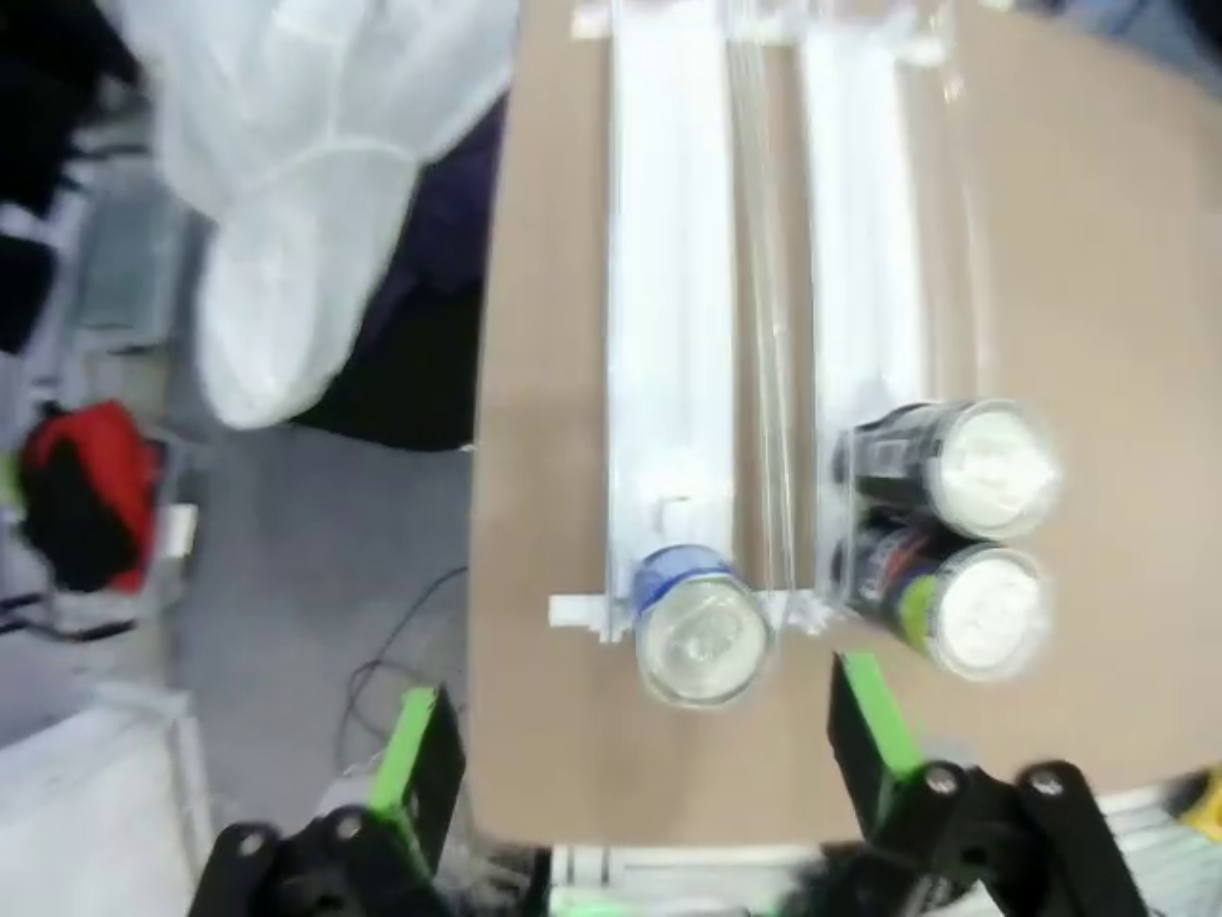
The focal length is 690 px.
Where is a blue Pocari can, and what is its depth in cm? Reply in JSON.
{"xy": [703, 631], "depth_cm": 24.6}
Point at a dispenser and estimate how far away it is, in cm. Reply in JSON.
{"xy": [667, 285], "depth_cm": 37.9}
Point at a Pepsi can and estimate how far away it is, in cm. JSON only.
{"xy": [976, 606], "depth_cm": 24.4}
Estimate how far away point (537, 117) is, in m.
0.376
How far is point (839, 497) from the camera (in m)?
0.383
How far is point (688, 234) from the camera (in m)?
0.378
